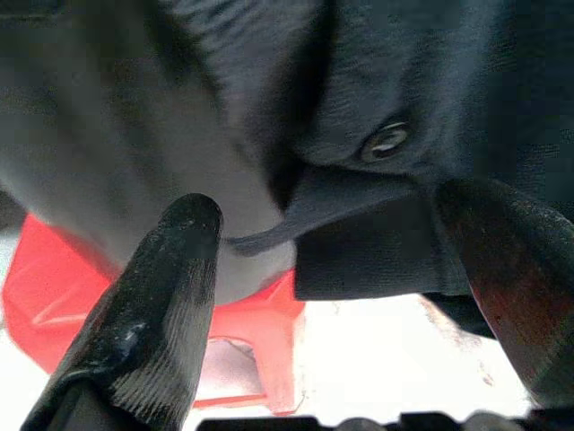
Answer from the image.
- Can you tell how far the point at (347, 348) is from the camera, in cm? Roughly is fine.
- About 69cm from the camera.
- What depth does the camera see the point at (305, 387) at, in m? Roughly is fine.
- It's about 0.65m away.
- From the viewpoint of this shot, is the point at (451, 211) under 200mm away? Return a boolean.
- True
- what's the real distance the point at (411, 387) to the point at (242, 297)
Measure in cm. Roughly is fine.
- My estimate is 52cm.
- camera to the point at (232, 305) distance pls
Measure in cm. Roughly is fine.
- The depth is 30cm.
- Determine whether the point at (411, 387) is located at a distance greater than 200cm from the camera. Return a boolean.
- False
